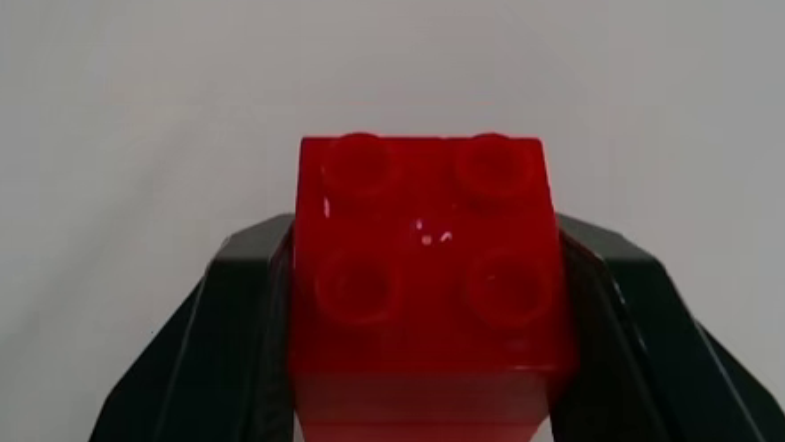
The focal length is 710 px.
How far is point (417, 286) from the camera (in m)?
0.079
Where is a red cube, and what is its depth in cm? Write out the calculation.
Pixel: (428, 289)
Opposite edges: (292, 297), (566, 297)
Size in pixels = 566 - 292 = 274 px
Physical size ≈ 3.0 cm
Distance = focal length · physical size / size in pixels = 710 · 3.0 / 274 = 7.8 cm
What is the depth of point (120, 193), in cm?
15.8
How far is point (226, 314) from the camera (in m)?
0.067
